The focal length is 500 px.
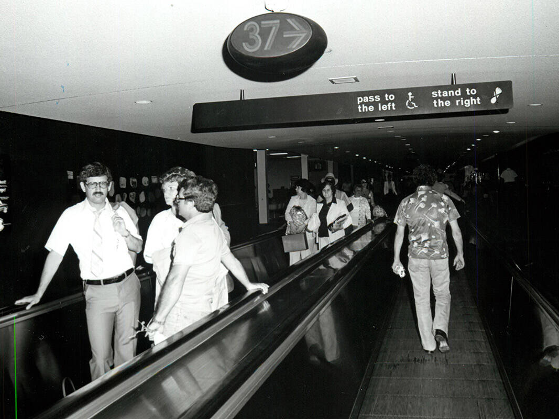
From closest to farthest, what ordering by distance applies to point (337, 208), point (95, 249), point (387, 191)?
point (95, 249), point (337, 208), point (387, 191)

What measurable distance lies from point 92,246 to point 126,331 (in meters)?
0.68

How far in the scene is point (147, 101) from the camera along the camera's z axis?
5.77 meters

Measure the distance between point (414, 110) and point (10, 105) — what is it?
431cm

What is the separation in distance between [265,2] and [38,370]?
3.16 metres

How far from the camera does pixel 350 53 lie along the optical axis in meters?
3.88

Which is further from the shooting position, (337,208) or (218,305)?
(337,208)

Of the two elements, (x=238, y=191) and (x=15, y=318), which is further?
(x=238, y=191)

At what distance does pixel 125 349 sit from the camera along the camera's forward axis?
12.4 ft

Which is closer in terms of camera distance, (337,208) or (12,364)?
(12,364)

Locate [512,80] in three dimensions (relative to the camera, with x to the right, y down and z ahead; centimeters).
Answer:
(238, -131, 510)

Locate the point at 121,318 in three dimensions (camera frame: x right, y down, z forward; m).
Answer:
(-1.17, 0.80, 3.73)

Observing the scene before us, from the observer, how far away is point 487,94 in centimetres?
442

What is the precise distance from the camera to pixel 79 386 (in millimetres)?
4279

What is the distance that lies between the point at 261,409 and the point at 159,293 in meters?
1.37

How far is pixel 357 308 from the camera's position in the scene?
417cm

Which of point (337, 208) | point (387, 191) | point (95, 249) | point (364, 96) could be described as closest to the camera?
point (95, 249)

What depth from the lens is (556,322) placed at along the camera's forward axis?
258cm

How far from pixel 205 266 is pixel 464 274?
7.17 m

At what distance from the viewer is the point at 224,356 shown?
6.96 ft

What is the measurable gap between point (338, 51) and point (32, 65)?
2.35 meters

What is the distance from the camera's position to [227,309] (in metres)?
2.71

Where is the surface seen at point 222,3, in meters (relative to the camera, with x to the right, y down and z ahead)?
(-0.32, -1.14, 2.78)
